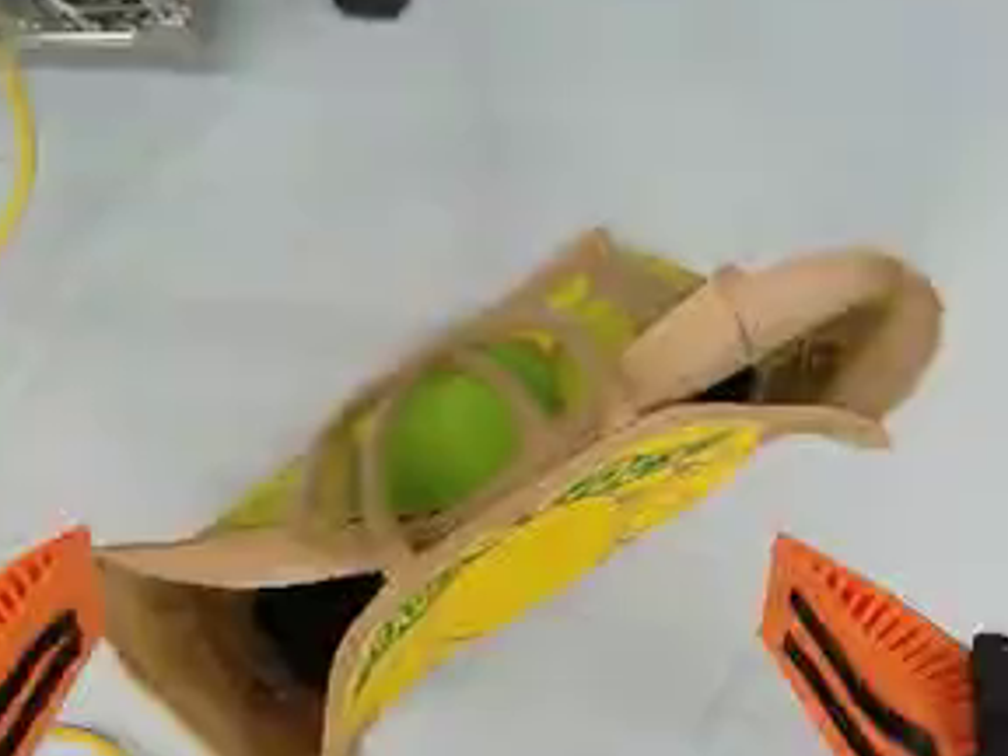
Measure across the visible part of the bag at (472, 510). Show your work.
Actual span ≈ 40.0 cm
Edges: (186, 722), (816, 256)
Apparent span = √((816 - 186)² + (722 - 256)²) = 784 px
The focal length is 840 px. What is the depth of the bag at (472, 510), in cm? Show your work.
Distance = focal length · actual span / apparent span = 840 · 40.0 / 784 = 42.9 cm
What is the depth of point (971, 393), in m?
0.688
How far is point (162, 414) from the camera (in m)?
0.745
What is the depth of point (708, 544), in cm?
70.5
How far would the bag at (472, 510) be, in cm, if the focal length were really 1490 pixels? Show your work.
Distance = focal length · actual span / apparent span = 1490 · 40.0 / 784 = 76.0 cm
